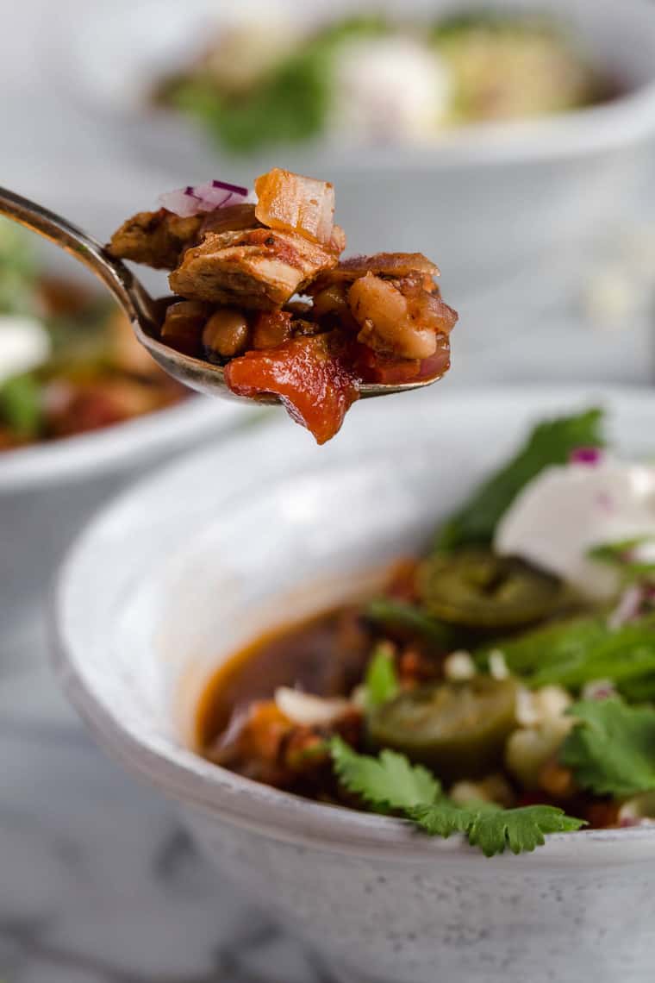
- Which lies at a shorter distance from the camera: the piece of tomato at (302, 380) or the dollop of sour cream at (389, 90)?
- the piece of tomato
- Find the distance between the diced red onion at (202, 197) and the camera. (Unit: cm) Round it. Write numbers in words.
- thirty-six centimetres
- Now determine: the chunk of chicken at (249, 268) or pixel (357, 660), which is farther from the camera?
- pixel (357, 660)
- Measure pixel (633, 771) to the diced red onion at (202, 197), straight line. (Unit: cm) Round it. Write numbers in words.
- thirteen centimetres
